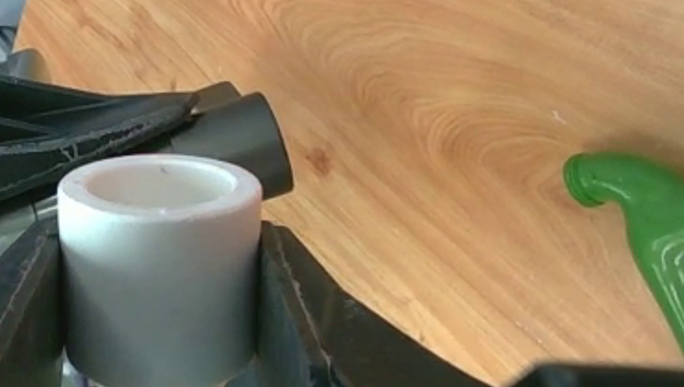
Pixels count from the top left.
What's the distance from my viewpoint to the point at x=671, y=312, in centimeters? 29.7 centimeters
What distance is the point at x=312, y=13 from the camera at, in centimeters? 41.8 centimeters
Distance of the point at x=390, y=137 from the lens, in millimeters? 392 millimeters
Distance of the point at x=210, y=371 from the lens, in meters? 0.128 meters
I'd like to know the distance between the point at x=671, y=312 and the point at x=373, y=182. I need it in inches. 5.7 inches
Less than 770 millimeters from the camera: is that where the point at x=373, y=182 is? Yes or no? yes
